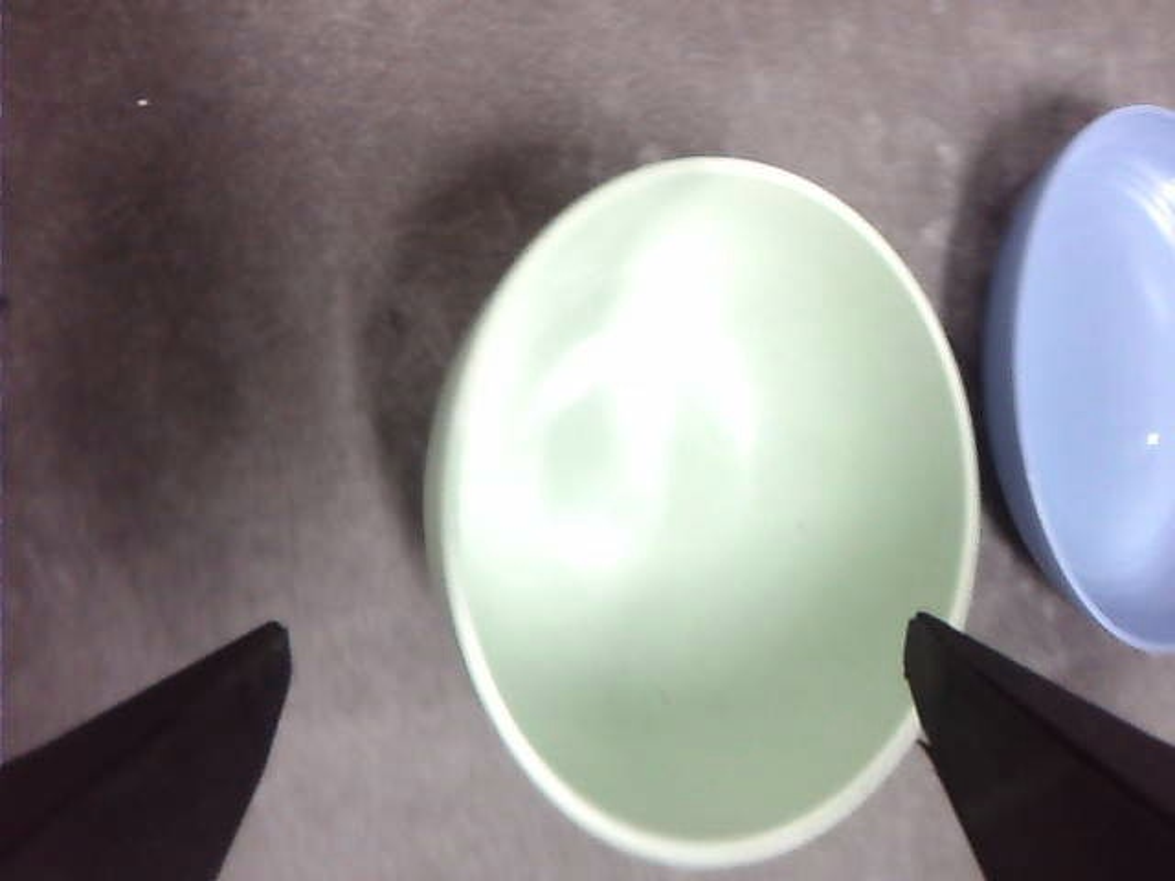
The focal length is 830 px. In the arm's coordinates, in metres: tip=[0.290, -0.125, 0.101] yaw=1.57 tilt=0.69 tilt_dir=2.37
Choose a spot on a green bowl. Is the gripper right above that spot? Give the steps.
Green bowl: pixel (700, 494)
Where the gripper would land: (432, 606)
Error right in the image ≈ 0.073 m
Error up in the image ≈ 0.026 m
Image right, in the arm's axes = (cos(yaw), sin(yaw)) = (cos(1.57), sin(1.57)) = (0.001, 1.000)
Image up, in the arm's axes = (-sin(yaw), cos(yaw)) = (-1.000, 0.001)
Move = error right · image right + error up · image up = 0.073 · (0.001, 1.000) + 0.026 · (-1.000, 0.001) = (-0.026, 0.073) m
Goal = tip + move = (0.290, -0.125) + (-0.026, 0.073) = (0.264, -0.052) m
Length of the move = √((-0.026)² + 0.073²) = 0.077 m
Lined up (within 0.02 m)? 0.077 ≥ 0.02, so no
